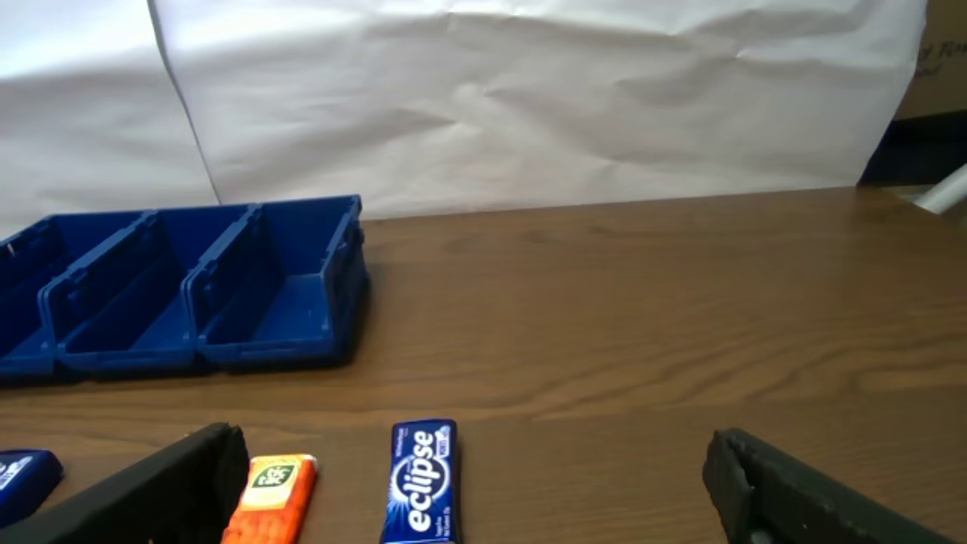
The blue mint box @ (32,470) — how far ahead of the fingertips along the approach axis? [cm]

11.8 centimeters

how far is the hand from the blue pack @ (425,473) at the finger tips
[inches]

7.3 inches

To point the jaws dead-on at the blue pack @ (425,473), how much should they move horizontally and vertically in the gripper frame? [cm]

left 3.2 centimeters, then down 14.5 centimeters

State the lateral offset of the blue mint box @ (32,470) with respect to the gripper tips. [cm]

left 26.0 centimeters

